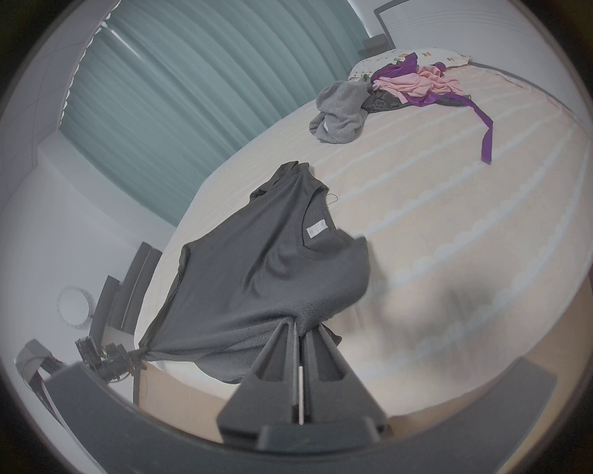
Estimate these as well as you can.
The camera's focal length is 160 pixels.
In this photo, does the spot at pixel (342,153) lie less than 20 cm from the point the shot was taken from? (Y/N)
N
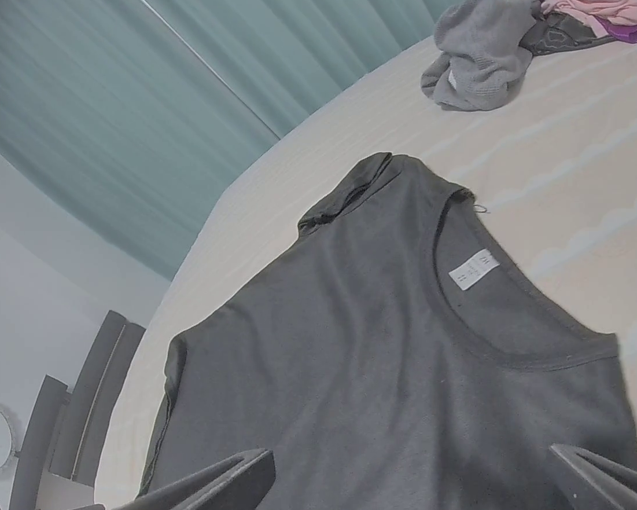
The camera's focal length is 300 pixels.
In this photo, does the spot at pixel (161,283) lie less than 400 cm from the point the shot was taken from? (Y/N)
Y
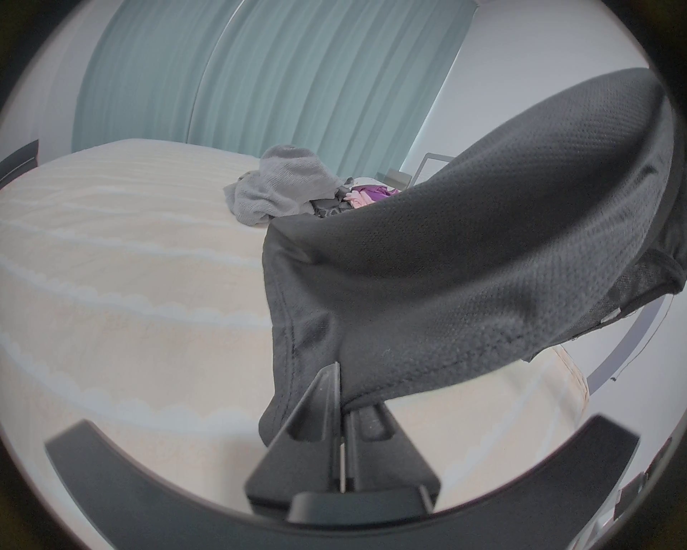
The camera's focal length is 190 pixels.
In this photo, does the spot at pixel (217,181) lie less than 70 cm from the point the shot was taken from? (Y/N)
Y
